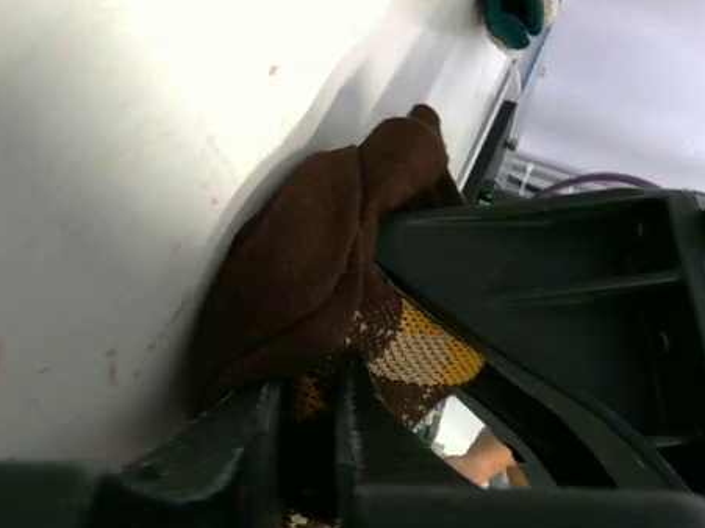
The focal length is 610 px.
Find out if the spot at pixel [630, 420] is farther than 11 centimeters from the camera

Yes

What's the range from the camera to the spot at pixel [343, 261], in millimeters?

Looks like 132 millimeters.

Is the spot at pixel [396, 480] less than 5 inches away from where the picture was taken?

Yes

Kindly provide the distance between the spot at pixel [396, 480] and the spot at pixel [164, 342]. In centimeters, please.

About 5.9 centimeters apart.

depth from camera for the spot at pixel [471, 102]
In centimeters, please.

It's 34.5 centimeters away.

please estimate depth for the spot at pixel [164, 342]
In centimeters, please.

Approximately 11.5 centimeters.

